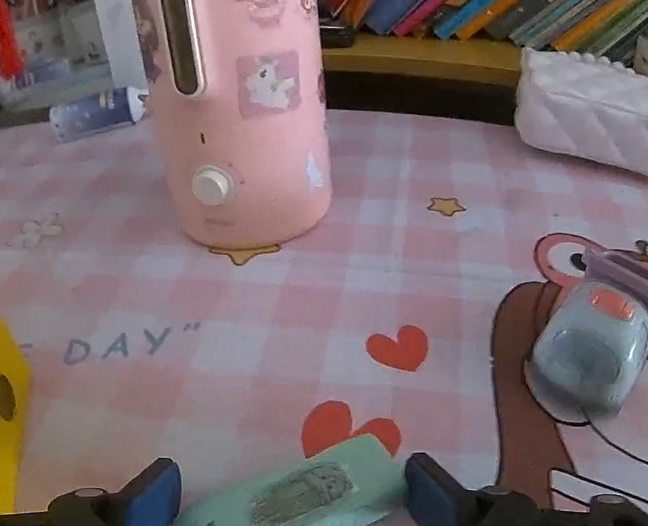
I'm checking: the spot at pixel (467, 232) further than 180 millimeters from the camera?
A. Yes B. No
A
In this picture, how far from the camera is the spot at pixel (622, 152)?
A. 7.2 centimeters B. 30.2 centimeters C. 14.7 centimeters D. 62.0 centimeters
B
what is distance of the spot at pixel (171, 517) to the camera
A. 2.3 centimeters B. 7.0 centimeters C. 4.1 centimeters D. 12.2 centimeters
D
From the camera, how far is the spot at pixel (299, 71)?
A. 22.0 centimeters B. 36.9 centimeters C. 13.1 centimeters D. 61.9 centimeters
A
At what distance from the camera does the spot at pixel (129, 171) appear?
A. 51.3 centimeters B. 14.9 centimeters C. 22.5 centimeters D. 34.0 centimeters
D
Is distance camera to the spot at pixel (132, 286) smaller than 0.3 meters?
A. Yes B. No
A
